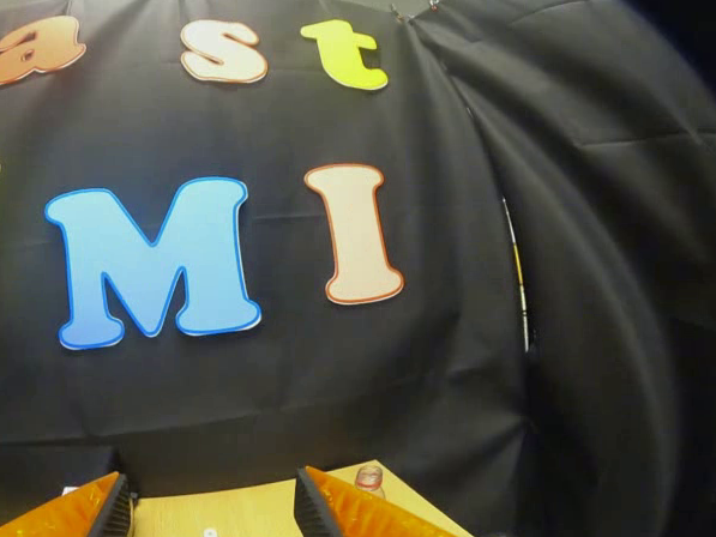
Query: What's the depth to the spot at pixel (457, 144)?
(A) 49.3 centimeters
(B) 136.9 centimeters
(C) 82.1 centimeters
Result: C
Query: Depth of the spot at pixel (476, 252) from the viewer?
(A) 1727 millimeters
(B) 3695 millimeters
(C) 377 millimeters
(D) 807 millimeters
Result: D
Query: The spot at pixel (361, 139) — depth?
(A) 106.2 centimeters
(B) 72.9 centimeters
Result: B
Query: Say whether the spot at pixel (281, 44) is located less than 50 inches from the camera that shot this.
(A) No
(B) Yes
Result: B
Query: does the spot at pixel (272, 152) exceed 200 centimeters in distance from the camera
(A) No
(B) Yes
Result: A
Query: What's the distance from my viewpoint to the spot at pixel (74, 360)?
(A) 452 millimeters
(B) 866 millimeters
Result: A
